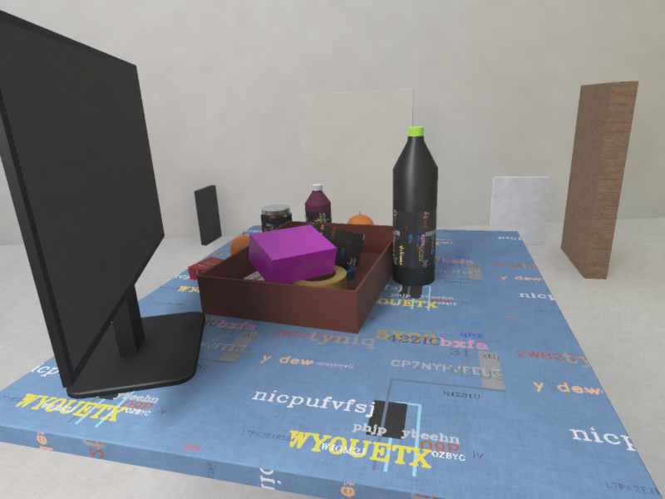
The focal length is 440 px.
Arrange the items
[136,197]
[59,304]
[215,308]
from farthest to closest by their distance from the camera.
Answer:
1. [215,308]
2. [136,197]
3. [59,304]

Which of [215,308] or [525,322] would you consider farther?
[215,308]

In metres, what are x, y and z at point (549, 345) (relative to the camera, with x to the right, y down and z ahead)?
(0.326, 0.145, 0.666)

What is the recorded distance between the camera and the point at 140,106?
81.3 centimetres

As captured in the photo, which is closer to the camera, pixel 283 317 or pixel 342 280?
pixel 283 317

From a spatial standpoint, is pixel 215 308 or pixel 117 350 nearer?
pixel 117 350

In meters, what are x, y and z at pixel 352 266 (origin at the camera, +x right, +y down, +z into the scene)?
(0.043, 0.037, 0.963)

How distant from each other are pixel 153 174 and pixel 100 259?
0.38 metres

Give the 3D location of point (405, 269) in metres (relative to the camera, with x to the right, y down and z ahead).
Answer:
(0.147, 0.040, 0.894)

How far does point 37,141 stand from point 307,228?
1.741ft

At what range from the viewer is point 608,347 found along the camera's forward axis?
196.3 centimetres

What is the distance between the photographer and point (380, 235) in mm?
1080

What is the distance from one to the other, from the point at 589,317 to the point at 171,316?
2155 mm

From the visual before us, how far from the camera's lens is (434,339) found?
696mm

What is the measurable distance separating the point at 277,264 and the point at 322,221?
0.41 metres

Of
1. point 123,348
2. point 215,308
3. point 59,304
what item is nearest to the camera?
point 59,304

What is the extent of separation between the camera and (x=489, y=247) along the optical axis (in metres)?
1.11

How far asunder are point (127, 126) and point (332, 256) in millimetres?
408

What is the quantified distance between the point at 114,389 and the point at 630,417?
1675 mm

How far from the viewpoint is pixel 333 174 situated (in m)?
2.62

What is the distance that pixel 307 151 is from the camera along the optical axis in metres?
2.62

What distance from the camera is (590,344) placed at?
1.99 meters

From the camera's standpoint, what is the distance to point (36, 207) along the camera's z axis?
1.252ft
